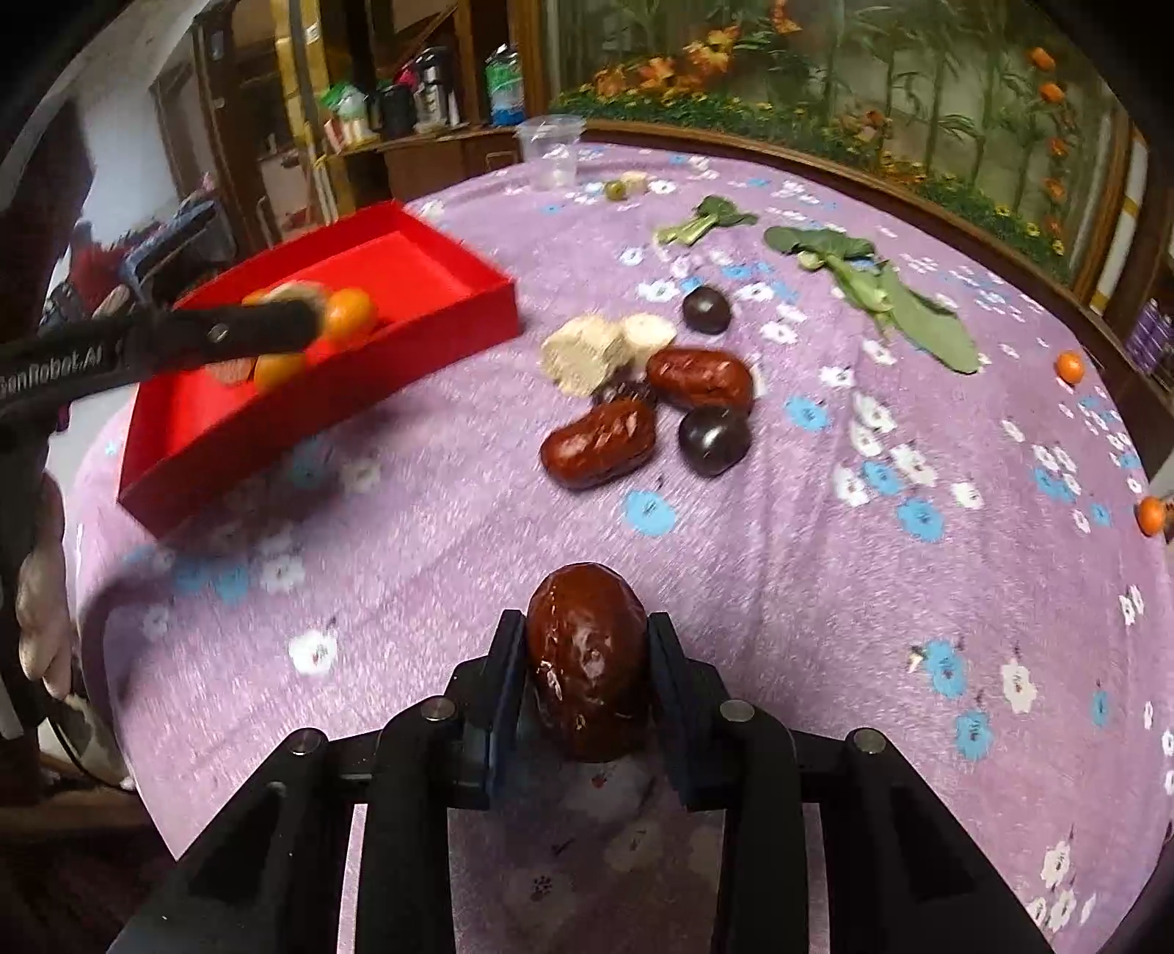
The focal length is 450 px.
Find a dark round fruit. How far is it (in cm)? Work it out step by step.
Location: (711, 435)
Edges: (715, 406), (715, 476)
Size in pixels = 476 - 406 = 70 px
Physical size ≈ 2.6 cm
Distance from the camera = focal length × physical size / size in pixels = 450 × 2.6 / 70 = 16.7 cm
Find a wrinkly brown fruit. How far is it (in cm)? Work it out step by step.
Location: (585, 617)
Edges: (531, 665), (647, 659)
Size in pixels = √((647 - 531)² + (665 - 659)²) = 116 px
Physical size ≈ 2.8 cm
Distance from the camera = focal length × physical size / size in pixels = 450 × 2.8 / 116 = 10.9 cm
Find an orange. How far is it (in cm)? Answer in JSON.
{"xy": [348, 310], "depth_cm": 20.8}
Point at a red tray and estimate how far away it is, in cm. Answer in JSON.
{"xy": [210, 442], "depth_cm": 15.3}
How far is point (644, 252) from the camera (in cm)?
29.3
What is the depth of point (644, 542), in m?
0.15
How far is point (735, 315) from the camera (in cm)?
23.7
